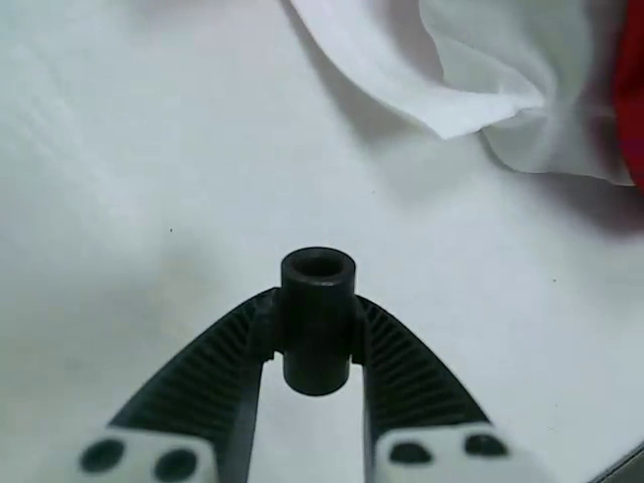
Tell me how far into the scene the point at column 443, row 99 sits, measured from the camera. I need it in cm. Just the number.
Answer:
17.6
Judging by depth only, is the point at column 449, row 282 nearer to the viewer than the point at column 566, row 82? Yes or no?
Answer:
No.
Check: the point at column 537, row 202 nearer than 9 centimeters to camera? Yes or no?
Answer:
No.
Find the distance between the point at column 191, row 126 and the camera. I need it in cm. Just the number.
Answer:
18.5
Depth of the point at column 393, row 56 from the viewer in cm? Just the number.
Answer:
18.9
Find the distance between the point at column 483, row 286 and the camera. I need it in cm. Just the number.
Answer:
20.3
